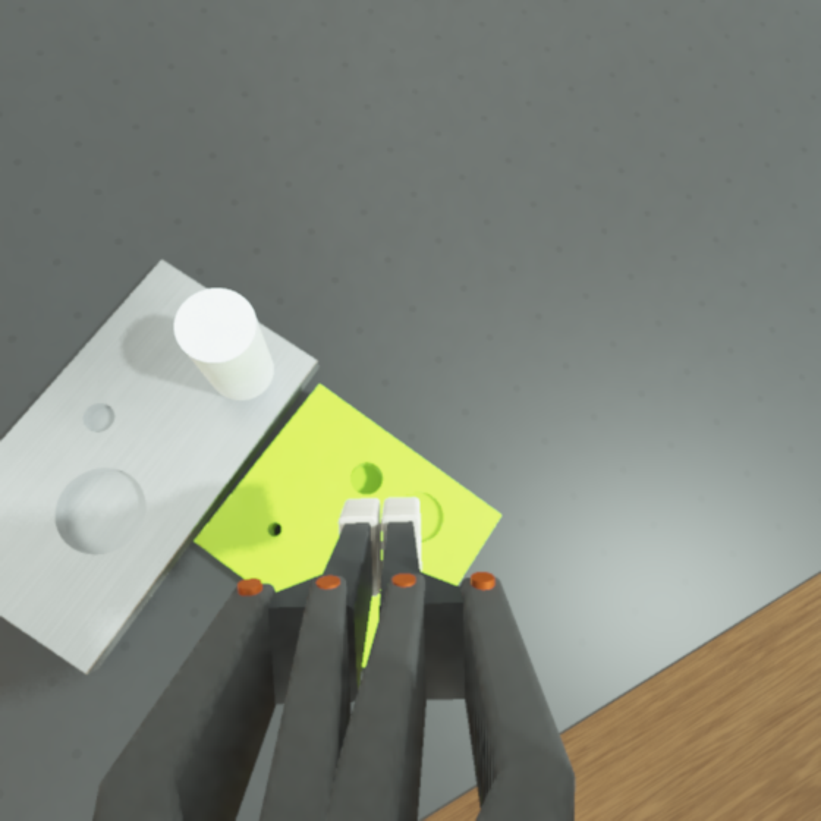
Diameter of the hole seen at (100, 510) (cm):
4
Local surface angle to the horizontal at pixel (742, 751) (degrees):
90
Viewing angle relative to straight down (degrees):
15
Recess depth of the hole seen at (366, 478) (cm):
1
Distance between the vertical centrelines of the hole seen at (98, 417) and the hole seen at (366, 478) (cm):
12
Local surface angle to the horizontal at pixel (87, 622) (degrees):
0
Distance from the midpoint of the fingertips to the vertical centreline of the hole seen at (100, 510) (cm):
11
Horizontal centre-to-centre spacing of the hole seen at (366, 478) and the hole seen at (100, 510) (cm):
11
